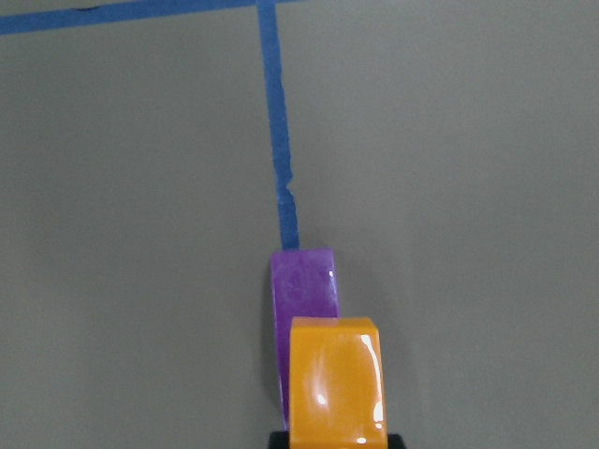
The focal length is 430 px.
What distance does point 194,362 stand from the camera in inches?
9.09

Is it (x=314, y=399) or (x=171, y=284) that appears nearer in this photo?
(x=314, y=399)

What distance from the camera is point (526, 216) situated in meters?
0.230

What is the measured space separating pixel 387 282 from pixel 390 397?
0.061 meters

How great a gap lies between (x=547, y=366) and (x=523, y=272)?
51mm

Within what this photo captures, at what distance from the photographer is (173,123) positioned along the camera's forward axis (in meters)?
0.232

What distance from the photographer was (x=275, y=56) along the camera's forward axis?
23.2 centimetres

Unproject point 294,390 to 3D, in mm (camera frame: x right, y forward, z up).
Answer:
(-2, 150, -58)

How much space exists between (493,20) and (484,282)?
141 mm

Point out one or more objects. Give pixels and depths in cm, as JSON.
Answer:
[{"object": "orange trapezoid", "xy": [334, 379], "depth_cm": 15.0}]

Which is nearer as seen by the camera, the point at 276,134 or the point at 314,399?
the point at 314,399

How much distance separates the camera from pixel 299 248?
231 mm

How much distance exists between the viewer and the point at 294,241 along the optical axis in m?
0.231

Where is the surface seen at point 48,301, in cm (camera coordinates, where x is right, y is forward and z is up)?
(-13.5, 23.1, -4.2)

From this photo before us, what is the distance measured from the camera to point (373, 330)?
0.156 meters

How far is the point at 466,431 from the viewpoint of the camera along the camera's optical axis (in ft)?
0.754

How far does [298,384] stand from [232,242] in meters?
0.100
